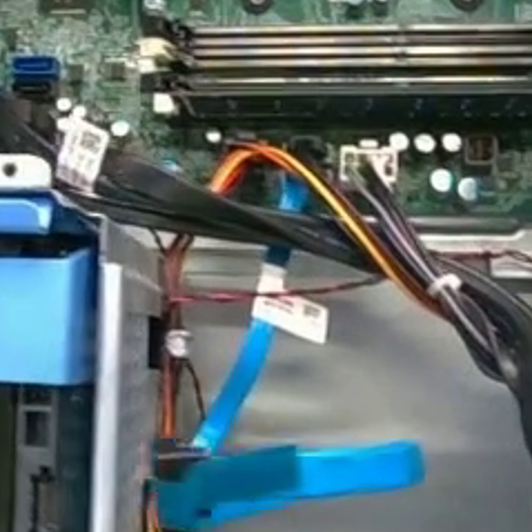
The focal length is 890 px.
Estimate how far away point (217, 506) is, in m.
0.23
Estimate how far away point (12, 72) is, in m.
0.34
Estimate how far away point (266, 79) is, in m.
0.32
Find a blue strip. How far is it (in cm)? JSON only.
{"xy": [223, 490], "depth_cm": 23.0}
